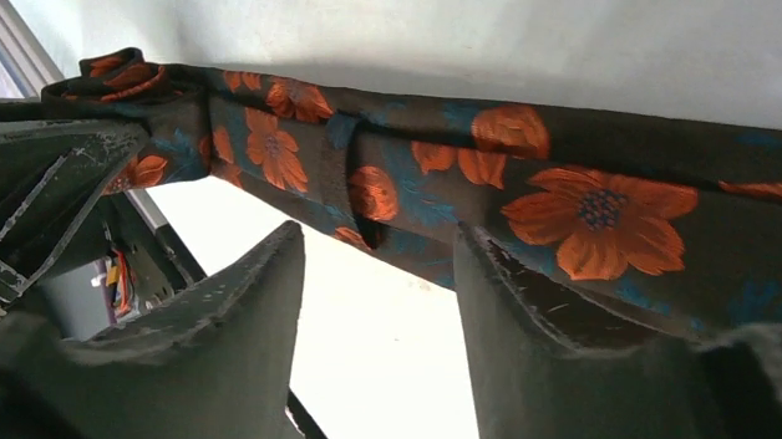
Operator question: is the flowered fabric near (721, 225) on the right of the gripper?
Yes

